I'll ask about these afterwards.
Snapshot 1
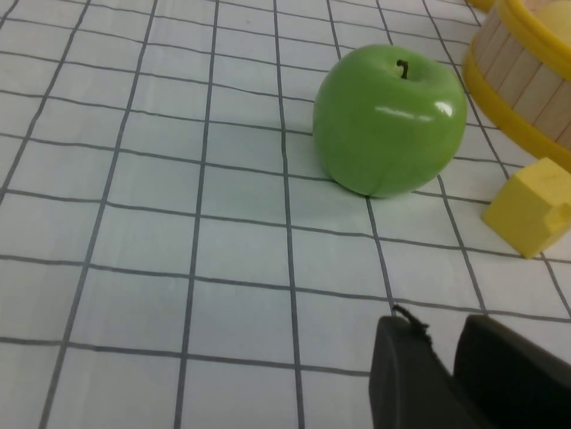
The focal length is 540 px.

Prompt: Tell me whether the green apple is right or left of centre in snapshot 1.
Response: Right.

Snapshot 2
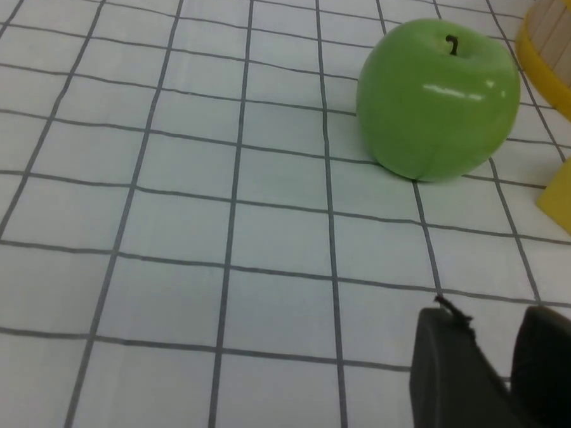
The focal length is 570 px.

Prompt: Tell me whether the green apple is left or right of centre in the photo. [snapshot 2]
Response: Right.

